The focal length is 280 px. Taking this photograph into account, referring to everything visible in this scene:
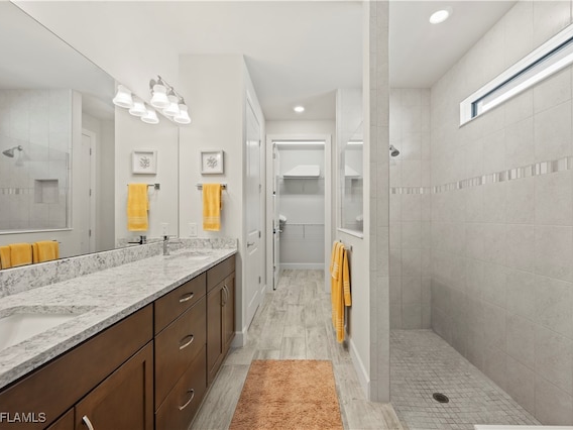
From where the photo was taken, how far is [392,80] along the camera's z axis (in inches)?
109

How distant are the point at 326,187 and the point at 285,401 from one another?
114 inches

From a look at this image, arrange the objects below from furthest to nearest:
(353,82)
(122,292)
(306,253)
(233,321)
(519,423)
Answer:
(306,253), (353,82), (233,321), (519,423), (122,292)

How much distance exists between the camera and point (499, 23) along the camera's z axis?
192cm

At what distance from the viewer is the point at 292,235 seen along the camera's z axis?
6044 millimetres

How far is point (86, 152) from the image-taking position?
61.6 inches

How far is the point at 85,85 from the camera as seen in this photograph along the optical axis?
157cm

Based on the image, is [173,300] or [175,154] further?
[175,154]

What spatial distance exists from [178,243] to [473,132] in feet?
8.72

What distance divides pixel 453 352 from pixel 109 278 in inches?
105

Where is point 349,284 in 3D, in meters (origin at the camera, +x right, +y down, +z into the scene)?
(0.53, 0.58, 2.29)

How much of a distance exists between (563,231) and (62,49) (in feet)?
9.08

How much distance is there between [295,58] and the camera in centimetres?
257

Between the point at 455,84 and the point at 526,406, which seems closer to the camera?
the point at 526,406

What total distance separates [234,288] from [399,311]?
174cm

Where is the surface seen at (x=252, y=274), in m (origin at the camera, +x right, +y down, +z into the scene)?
(-0.37, 0.65, 3.08)

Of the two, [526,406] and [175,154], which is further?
[175,154]

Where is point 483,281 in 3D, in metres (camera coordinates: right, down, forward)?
(1.52, 0.51, 2.06)

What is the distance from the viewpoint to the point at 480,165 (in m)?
2.11

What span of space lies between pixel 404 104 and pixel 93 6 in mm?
2694

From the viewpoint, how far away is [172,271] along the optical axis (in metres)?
1.55

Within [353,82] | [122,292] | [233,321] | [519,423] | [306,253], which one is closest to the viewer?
[122,292]

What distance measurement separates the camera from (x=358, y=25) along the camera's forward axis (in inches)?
83.8
